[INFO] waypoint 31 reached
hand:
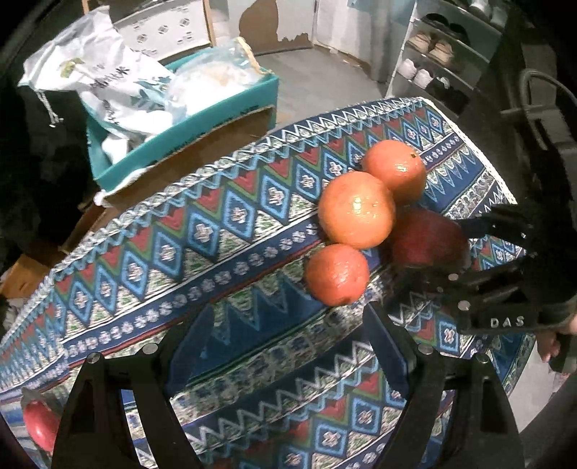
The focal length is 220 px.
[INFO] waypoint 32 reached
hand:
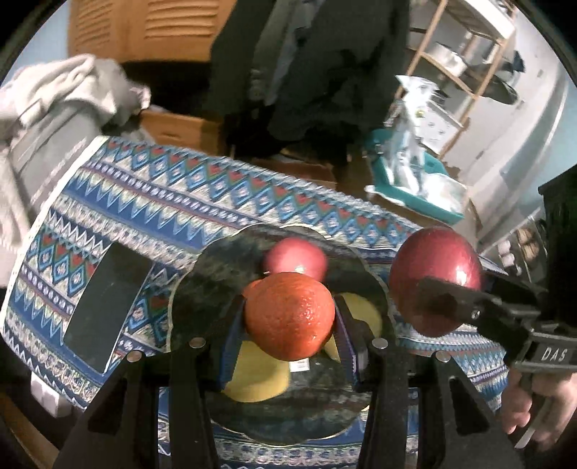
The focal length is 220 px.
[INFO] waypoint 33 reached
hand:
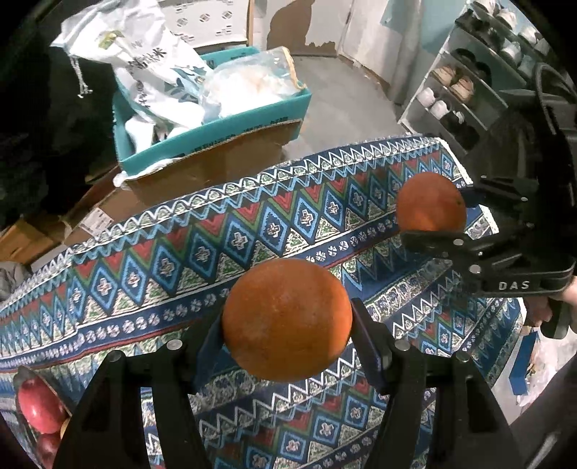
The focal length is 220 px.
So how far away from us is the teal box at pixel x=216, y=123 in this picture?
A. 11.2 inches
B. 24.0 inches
A. 11.2 inches

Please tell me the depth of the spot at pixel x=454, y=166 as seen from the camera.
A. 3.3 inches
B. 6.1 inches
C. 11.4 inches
C. 11.4 inches

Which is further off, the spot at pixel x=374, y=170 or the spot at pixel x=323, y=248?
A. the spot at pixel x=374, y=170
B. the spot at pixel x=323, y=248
A. the spot at pixel x=374, y=170

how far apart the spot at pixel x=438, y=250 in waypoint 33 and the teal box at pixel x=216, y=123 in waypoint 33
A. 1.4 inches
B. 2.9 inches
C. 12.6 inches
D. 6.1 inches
C. 12.6 inches

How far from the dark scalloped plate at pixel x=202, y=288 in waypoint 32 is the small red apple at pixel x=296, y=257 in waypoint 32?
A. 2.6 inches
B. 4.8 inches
B. 4.8 inches

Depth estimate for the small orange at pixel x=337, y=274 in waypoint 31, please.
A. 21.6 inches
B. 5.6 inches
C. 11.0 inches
B. 5.6 inches

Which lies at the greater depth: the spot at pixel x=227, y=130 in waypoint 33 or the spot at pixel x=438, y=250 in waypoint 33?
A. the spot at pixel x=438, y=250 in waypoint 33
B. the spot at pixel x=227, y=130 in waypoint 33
B. the spot at pixel x=227, y=130 in waypoint 33

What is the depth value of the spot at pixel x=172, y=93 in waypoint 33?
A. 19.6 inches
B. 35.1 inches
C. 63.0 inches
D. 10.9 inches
D. 10.9 inches

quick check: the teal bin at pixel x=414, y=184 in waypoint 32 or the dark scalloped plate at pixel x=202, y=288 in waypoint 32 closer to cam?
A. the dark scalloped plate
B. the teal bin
A. the dark scalloped plate

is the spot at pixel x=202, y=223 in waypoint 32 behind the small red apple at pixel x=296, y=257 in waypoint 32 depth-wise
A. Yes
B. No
A. Yes

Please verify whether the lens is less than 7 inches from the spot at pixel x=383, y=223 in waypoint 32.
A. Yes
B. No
B. No

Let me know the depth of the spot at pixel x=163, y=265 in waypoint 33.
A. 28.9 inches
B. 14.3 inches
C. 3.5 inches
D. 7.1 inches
D. 7.1 inches

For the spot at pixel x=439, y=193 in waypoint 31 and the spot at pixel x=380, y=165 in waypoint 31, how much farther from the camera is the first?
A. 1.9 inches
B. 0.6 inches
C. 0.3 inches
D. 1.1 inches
A. 1.9 inches

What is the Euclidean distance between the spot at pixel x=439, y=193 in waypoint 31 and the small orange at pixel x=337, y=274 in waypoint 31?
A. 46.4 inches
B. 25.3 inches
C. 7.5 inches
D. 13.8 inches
C. 7.5 inches

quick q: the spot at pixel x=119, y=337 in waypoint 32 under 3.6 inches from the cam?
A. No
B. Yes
A. No

